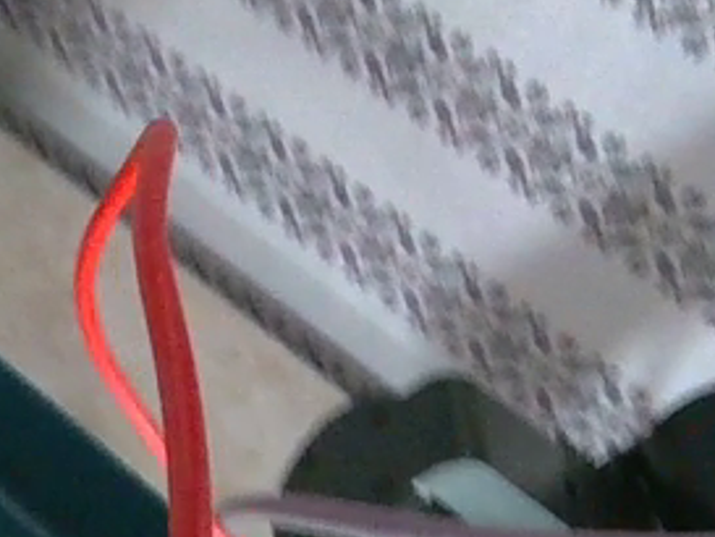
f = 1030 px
Of pixel 464,472 and pixel 569,30, the one with the larger depth is pixel 569,30.
Going straight from pixel 464,472 to pixel 402,404 covers 0.034 metres.
The z-distance from the camera to pixel 72,326 is 0.652 metres.
